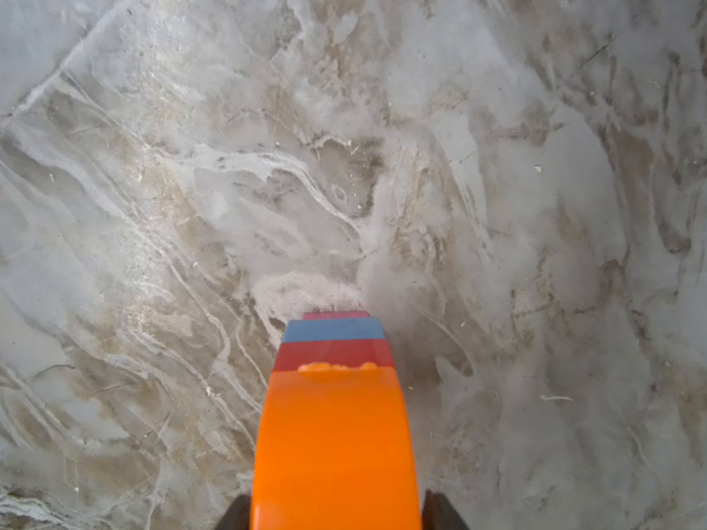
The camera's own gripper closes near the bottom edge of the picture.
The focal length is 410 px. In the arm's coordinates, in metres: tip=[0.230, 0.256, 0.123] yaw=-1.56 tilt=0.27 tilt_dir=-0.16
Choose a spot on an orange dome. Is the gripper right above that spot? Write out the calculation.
Orange dome: pixel (336, 458)
Spot straight below the gripper: (345, 515)
Error right in the image ≈ -0.002 m
Error up in the image ≈ 0.019 m
Image right, in the arm's axes = (cos(yaw), sin(yaw)) = (cos(-1.56), sin(-1.56)) = (0.011, -1.000)
Image up, in the arm's axes = (-sin(yaw), cos(yaw)) = (1.000, 0.011)
Move = error right × image right + error up × image up = -0.002 × (0.011, -1.000) + 0.019 × (1.000, 0.011) = (0.019, 0.002) m
Target = tip + move = (0.230, 0.256) + (0.019, 0.002) = (0.249, 0.258) m
Distance to move = √(0.019² + 0.002²) = 0.019 m
Lined up (within 0.02 m)? 0.019 < 0.02, so yes
